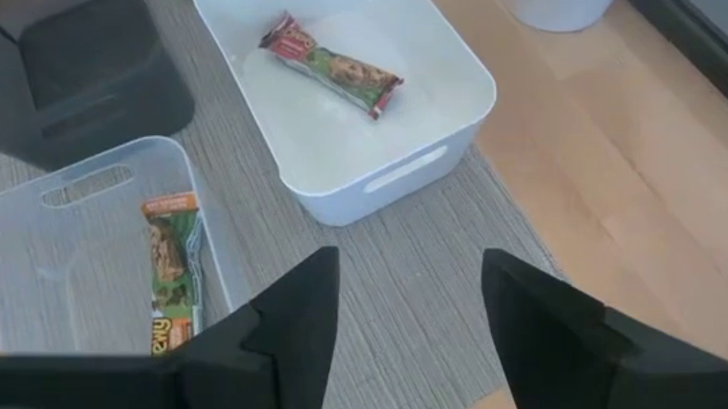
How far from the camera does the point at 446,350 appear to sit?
0.279 metres

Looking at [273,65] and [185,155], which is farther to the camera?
[273,65]

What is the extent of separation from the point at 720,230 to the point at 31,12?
591mm

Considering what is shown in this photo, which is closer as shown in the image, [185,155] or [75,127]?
[185,155]

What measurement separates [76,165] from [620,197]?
1.170 feet

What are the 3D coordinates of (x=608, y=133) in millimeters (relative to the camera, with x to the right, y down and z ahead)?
(186, -54, 332)

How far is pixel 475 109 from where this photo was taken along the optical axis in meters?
0.298

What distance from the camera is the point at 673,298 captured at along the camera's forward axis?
0.928ft

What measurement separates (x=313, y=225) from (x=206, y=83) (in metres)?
0.163

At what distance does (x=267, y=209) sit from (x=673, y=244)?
0.284 m

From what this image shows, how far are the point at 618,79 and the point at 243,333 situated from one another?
0.381m

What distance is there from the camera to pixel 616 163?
32.2cm

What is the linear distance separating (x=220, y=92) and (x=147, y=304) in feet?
0.583

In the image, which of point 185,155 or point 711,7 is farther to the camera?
point 711,7

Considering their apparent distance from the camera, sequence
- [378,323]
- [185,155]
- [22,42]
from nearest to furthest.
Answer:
[185,155], [378,323], [22,42]

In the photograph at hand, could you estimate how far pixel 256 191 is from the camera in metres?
0.330

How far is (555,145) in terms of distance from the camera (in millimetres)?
330

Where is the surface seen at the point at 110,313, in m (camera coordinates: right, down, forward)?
(-0.173, 0.075, 0.299)

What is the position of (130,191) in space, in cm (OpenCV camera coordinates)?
(-15.4, -0.9, 29.0)

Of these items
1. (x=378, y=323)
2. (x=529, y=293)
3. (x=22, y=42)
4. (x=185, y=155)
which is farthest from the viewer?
(x=22, y=42)

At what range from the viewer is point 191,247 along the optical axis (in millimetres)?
300

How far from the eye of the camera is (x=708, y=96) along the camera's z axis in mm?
338

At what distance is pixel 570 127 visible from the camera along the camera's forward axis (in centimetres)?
33.6
